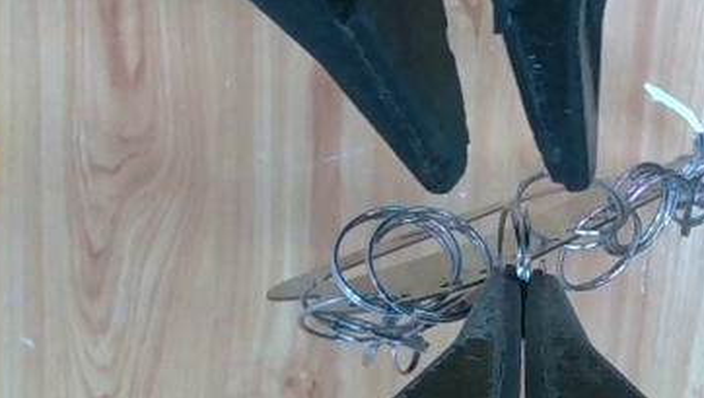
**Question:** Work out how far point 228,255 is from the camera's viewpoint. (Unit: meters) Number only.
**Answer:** 0.413

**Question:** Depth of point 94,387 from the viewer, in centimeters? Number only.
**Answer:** 44.1

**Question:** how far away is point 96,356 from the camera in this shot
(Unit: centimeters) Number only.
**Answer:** 43.8

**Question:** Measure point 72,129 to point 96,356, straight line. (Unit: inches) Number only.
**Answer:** 4.3

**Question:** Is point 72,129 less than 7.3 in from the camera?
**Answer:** No.

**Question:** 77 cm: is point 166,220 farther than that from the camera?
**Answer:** No.

